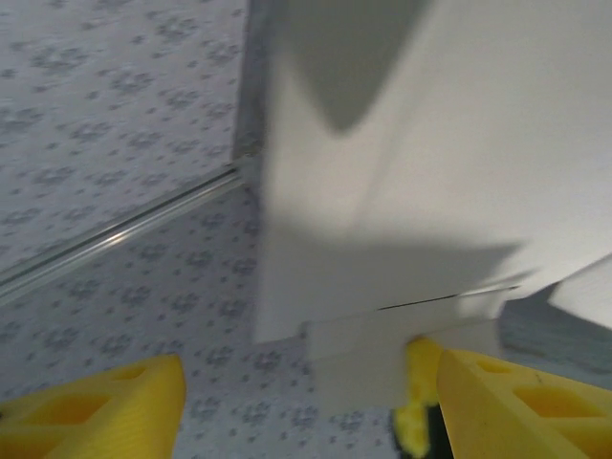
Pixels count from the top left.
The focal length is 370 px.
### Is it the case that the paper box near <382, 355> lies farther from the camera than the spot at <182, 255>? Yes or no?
No

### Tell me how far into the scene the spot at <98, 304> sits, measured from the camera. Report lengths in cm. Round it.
Looks like 65 centimeters.

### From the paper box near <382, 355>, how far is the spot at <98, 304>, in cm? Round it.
I get 60 centimeters.

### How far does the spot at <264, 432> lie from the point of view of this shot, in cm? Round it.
The spot at <264, 432> sits about 63 centimeters away.

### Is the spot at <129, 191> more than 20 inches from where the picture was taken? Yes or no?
Yes

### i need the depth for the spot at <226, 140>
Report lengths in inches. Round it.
Looks like 27 inches.

